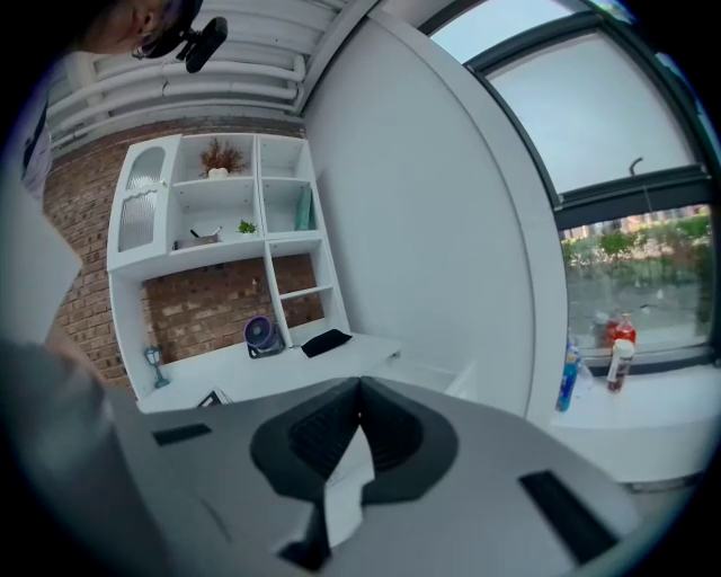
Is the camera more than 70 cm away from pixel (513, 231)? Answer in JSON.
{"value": false}
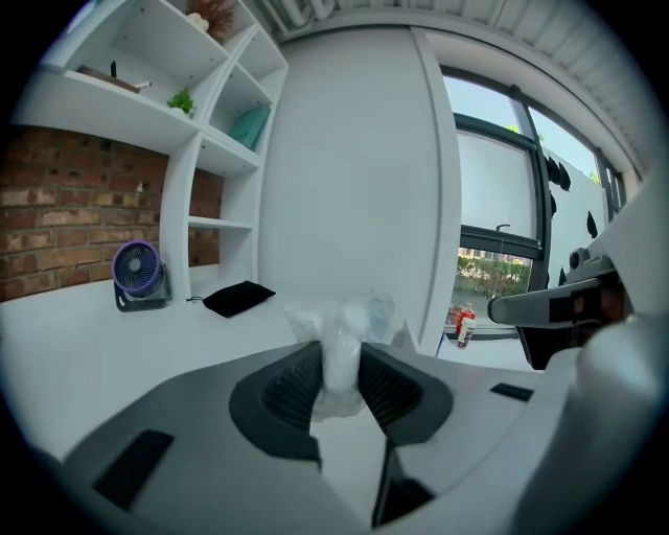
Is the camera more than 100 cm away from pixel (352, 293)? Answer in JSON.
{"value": false}
